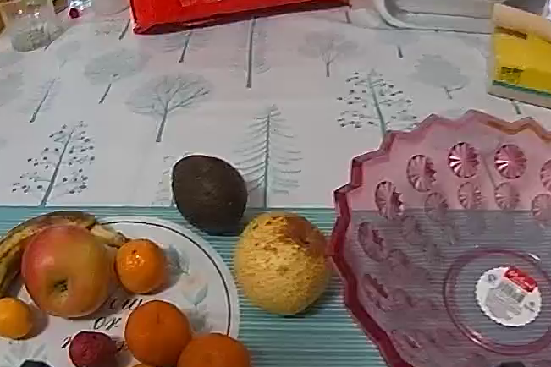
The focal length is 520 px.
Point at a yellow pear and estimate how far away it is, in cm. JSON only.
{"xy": [282, 262], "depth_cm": 32.9}
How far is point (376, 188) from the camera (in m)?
0.368
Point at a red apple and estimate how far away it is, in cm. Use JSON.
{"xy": [66, 271], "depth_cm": 33.7}
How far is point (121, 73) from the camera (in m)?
0.600
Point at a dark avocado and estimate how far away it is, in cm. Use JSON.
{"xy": [210, 193], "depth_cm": 39.1}
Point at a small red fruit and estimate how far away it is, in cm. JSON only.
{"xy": [94, 351], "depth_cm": 31.9}
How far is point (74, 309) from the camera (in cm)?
34.4
